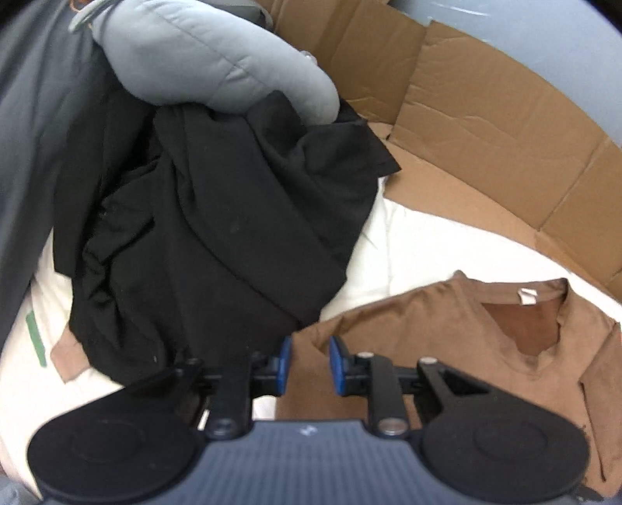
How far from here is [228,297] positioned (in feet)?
0.55

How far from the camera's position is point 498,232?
12.94 inches

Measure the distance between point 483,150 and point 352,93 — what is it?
0.20m

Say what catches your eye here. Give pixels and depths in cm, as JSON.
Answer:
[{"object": "white bedsheet", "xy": [428, 241], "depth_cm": 27.1}, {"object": "brown T-shirt", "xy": [447, 323], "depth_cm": 22.1}, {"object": "grey neck pillow", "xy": [210, 58], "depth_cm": 13.9}]

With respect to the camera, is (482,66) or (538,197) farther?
(538,197)

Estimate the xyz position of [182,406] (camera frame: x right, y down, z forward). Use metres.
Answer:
(-0.034, 0.037, 0.067)

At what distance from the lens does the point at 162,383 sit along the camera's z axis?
77 millimetres

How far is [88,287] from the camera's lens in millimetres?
159

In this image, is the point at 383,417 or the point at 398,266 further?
the point at 398,266

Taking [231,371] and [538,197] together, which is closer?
[231,371]

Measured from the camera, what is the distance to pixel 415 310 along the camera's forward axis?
22.3 centimetres

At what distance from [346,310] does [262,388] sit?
0.12m

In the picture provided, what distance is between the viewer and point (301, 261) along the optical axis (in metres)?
0.18

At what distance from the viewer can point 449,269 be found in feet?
0.84

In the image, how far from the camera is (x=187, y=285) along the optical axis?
0.526 ft

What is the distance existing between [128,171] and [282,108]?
12.3 cm

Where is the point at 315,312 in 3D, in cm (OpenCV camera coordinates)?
(0.6, 2.6, 18.6)

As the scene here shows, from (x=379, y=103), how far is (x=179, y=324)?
387 mm
